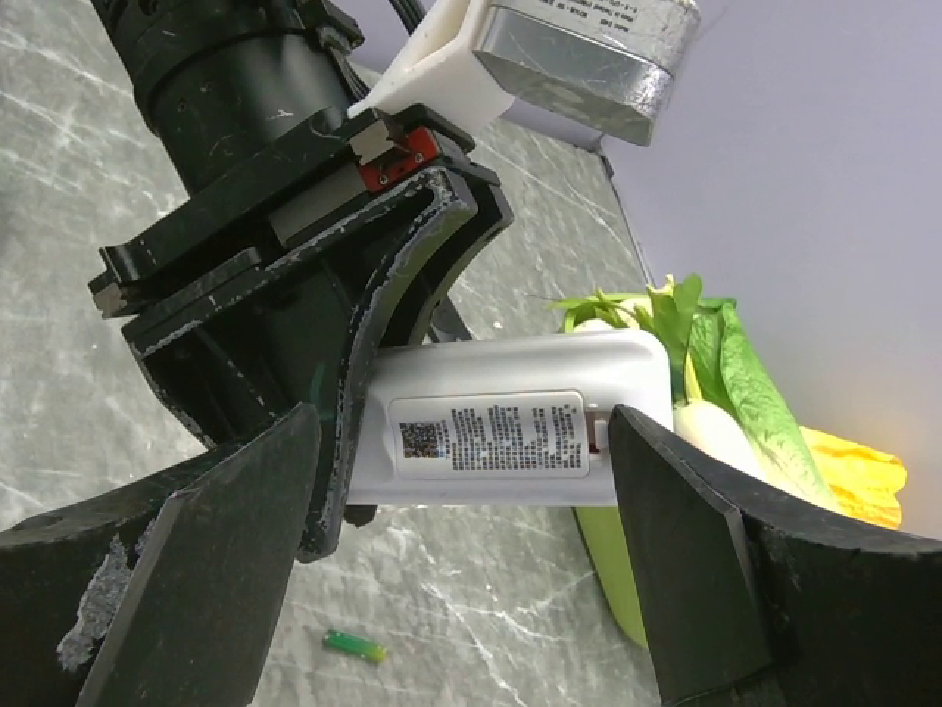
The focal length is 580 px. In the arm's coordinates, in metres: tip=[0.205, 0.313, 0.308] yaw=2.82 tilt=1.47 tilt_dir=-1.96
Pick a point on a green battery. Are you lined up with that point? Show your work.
Green battery: pixel (342, 641)
Spot straight below the gripper: (432, 442)
Offset right in the picture: about 0.081 m (measured parallel to the ground, though from here the point appears left of the landing spot)
Offset up in the picture: about -0.022 m
Picture right, in the arm's axes = (cos(yaw), sin(yaw)) = (cos(2.82), sin(2.82)) = (-0.949, 0.316)
Picture up, in the arm's axes = (-sin(yaw), cos(yaw)) = (-0.316, -0.949)
Move = offset right * picture right + offset up * picture up = 0.081 * (-0.949, 0.316) + (-0.022) * (-0.316, -0.949) = (-0.070, 0.046) m
Target = tip + move = (0.205, 0.313) + (-0.070, 0.046) = (0.135, 0.359) m
Length of the move = sqrt((-0.070)^2 + 0.046^2) = 0.084 m
Lined up (within 0.02 m)? 0.084 >= 0.02, so no
